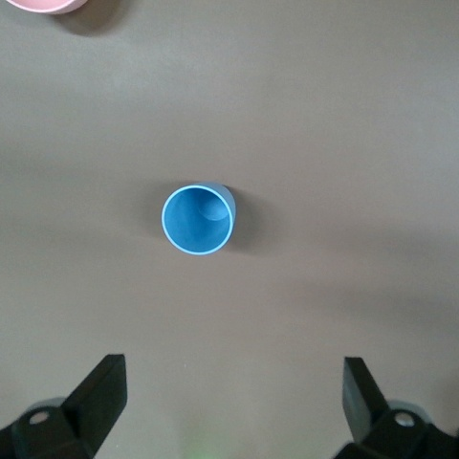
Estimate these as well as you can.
Tell me how to nudge the arm so it's aiming right at the cup at (199, 212).
(1) right 0.073 meters and down 0.044 meters (2) left 0.073 meters and down 0.044 meters (3) right 0.073 meters and up 0.044 meters (4) left 0.073 meters and up 0.044 meters
=> 4
How far in front of the tool tip does the cup at (199, 212) sit along the tool axis, ignoring sideways offset?
(1) 0.209 meters (2) 0.354 meters
=> 2
